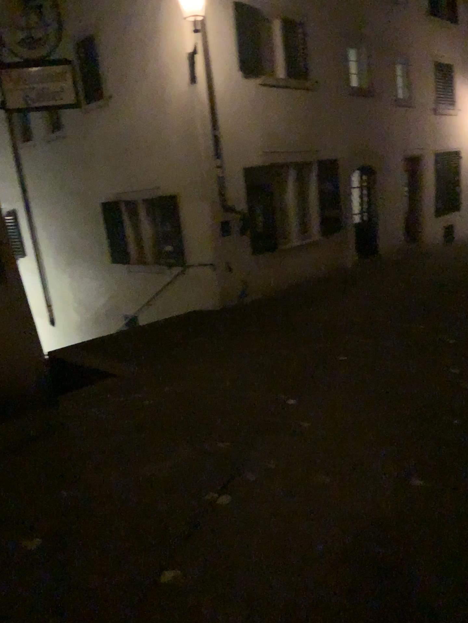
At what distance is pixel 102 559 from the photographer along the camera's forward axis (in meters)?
2.64

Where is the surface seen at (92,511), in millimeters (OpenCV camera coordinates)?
(-845, 1245, 3113)

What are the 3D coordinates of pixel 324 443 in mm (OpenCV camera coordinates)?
(689, 1045, 3902)

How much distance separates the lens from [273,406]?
189 inches

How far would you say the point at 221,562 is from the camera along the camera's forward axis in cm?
258

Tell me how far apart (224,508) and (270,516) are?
11.8 inches

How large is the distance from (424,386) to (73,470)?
3119mm

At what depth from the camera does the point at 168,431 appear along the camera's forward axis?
439 cm

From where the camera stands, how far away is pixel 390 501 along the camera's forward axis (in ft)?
9.70

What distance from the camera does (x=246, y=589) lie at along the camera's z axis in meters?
2.36

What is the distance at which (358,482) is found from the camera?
324cm

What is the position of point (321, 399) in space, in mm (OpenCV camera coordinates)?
(833, 887, 4848)

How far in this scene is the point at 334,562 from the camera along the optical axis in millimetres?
2461

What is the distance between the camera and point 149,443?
13.6 feet

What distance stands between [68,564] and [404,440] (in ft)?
7.89

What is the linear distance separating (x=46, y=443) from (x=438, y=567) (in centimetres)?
309
